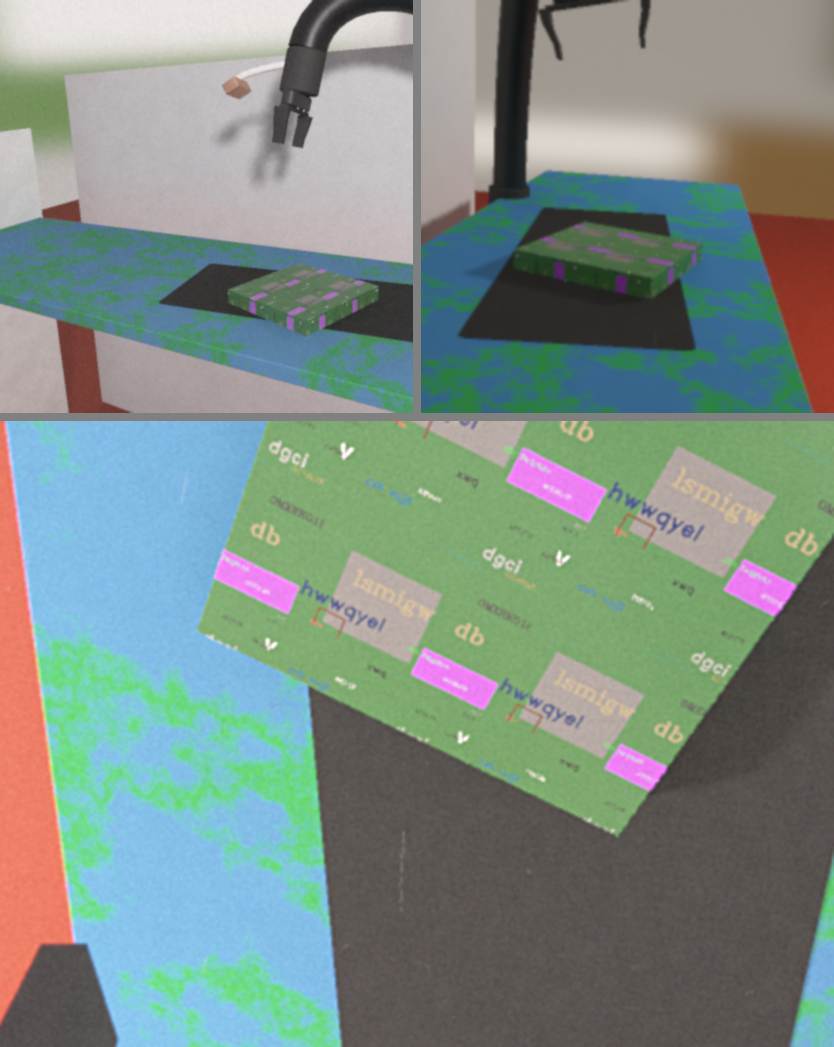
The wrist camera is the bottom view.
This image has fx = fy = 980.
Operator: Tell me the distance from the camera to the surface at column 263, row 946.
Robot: 22.1 in
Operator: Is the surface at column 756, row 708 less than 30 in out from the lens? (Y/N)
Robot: Y
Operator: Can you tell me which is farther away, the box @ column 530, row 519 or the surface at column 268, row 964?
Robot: the surface at column 268, row 964
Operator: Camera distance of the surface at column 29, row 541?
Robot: 18.1 in
